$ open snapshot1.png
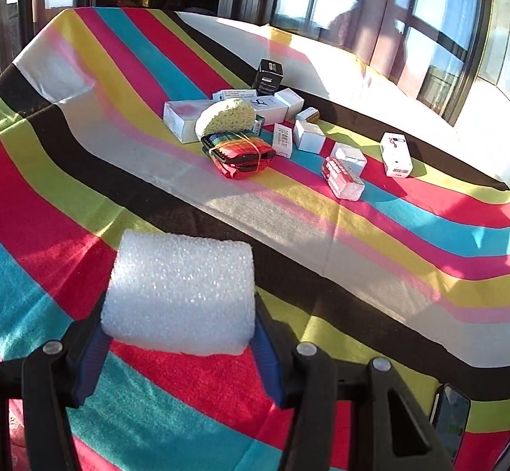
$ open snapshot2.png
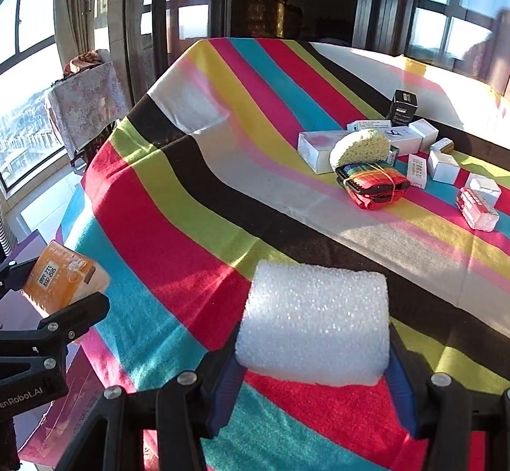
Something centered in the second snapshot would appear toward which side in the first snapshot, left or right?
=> Left.
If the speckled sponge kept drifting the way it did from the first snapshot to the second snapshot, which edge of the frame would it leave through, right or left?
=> Right.
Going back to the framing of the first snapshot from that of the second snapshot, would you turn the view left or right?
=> Right.
